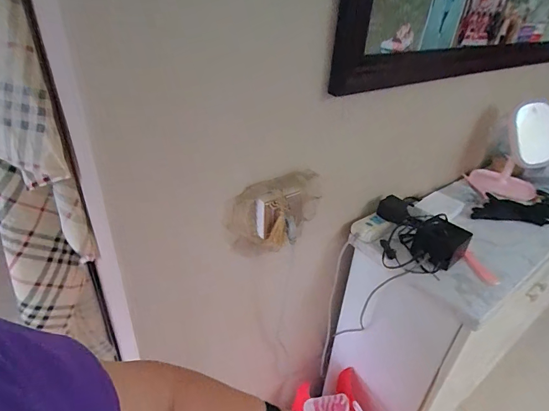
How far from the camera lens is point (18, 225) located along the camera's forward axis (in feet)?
2.077

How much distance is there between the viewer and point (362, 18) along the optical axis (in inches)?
23.70

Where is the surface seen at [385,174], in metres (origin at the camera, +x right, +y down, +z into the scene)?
(0.268, -0.075, 0.849)

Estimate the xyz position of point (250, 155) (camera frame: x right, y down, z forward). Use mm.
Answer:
(-44, -93, 664)

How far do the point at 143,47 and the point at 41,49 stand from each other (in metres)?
0.232

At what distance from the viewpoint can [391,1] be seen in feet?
2.173

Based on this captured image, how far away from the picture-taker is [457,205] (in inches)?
37.50

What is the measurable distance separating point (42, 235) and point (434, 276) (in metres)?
0.773

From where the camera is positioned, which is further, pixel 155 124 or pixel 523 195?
pixel 523 195

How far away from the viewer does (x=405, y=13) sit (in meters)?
0.691

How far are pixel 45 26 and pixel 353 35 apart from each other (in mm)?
456

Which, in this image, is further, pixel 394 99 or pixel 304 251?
pixel 304 251

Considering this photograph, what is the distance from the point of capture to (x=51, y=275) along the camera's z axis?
2.296 ft

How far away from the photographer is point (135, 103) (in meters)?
0.500

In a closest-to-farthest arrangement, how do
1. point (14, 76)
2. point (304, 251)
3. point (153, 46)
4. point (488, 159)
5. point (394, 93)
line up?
point (153, 46) < point (14, 76) < point (394, 93) < point (304, 251) < point (488, 159)

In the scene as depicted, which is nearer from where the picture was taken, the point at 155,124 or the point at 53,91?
the point at 53,91

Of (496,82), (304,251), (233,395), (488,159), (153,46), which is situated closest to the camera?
(153,46)

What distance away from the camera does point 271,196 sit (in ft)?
2.105

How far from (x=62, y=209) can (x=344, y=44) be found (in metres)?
0.560

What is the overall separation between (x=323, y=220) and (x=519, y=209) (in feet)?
1.860

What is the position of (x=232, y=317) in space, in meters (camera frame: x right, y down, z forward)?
(-0.108, 0.294, 0.940)

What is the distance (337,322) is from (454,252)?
0.424 meters

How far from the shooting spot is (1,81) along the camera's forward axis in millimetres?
493
